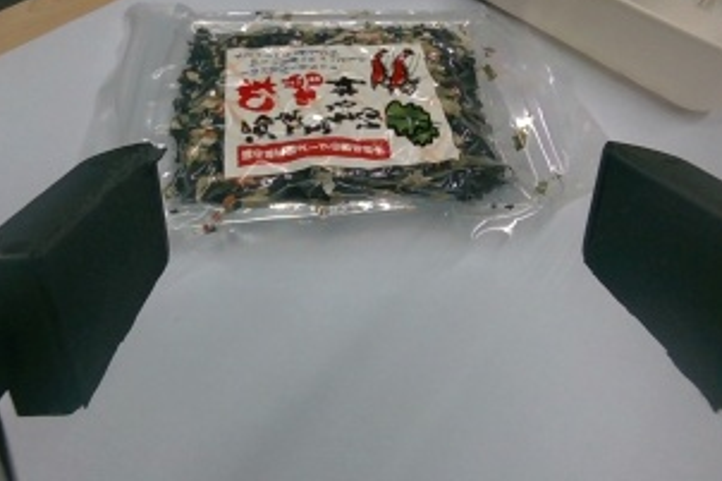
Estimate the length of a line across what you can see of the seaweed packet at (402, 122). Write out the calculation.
Actual size ≈ 26.9 cm
Edges: (99, 116), (584, 127)
Size in the image = √((584 − 99)² + (127 − 116)²) = 485 px
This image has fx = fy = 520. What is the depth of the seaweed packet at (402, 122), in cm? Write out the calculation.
Depth = focal length × actual size ÷ size in the image = 520 × 26.9 ÷ 485 = 28.8 cm
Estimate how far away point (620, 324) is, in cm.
23.4
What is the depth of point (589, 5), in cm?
31.3
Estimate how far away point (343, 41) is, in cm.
32.1
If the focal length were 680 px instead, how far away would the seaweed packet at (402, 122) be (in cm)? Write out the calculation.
Depth = focal length × actual size ÷ size in the image = 680 × 26.9 ÷ 485 = 37.7 cm
